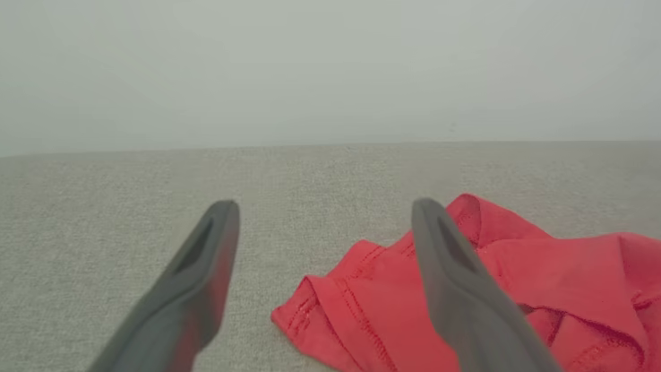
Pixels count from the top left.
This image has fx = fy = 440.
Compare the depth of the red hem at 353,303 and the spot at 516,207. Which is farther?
the spot at 516,207

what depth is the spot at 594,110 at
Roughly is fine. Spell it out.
six hundred thirty millimetres

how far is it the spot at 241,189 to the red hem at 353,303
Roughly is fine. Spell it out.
one hundred sixty-four millimetres

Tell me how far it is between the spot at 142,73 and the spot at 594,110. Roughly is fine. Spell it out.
six hundred twenty-six millimetres

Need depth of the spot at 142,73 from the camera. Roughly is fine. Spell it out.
five hundred thirty-three millimetres

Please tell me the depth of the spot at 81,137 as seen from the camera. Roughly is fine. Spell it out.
five hundred sixty-seven millimetres

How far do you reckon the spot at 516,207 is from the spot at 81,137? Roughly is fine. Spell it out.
five hundred twenty-seven millimetres

